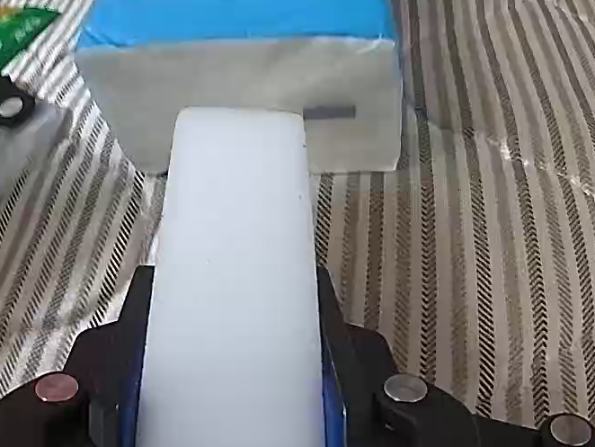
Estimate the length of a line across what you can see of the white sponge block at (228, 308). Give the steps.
True size ≈ 2.8 cm
Edges: (150, 305), (317, 312)
Size in pixels = √((317 − 150)² + (312 − 305)²) = 167 px
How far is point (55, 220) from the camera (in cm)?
18.3
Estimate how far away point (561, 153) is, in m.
0.166
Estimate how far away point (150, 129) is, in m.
0.167
